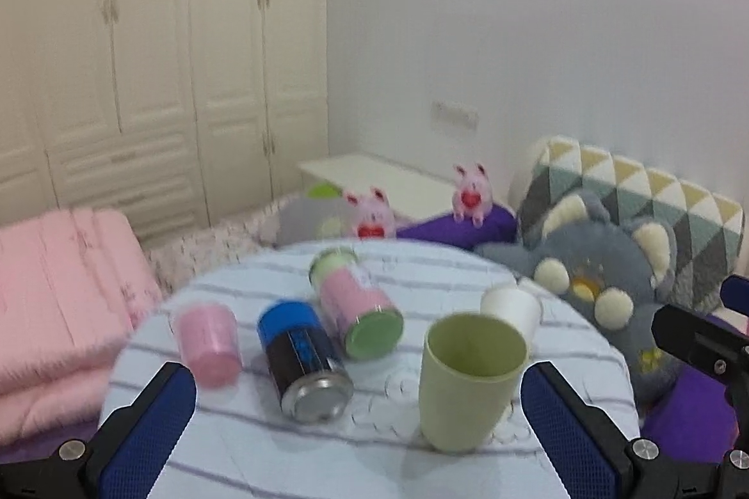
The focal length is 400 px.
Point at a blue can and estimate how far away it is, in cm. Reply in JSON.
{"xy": [312, 380], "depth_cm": 30.3}
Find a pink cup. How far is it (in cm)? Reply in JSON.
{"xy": [205, 329], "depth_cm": 35.4}
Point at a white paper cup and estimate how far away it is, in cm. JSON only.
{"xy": [508, 303], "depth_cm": 37.9}
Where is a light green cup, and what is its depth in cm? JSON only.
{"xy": [476, 357], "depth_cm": 31.4}
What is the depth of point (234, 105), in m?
1.908
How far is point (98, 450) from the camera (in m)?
0.064
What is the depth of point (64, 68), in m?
1.295
